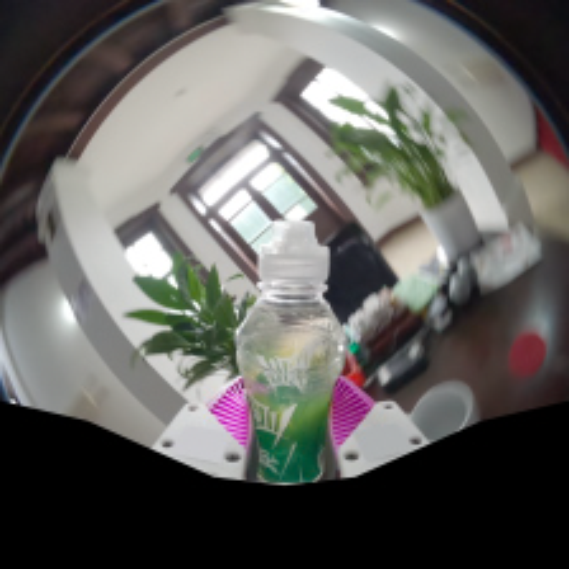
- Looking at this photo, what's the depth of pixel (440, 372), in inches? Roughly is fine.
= 12
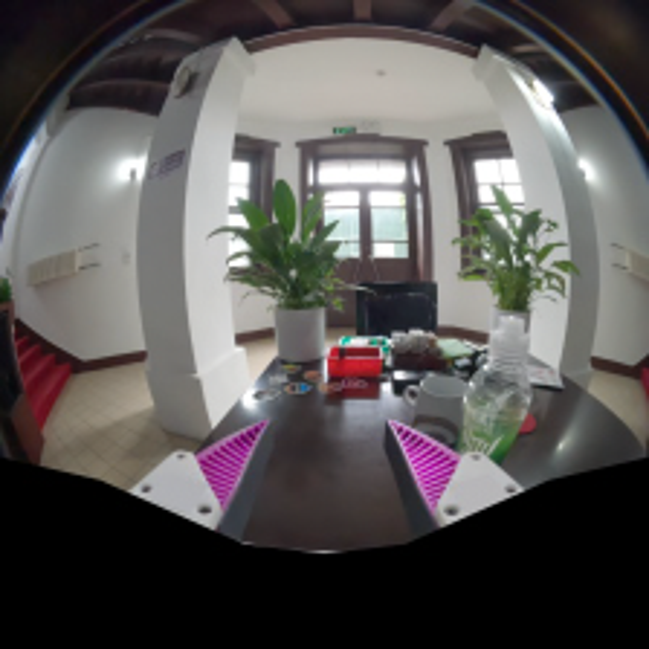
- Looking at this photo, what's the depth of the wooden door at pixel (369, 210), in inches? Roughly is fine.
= 137
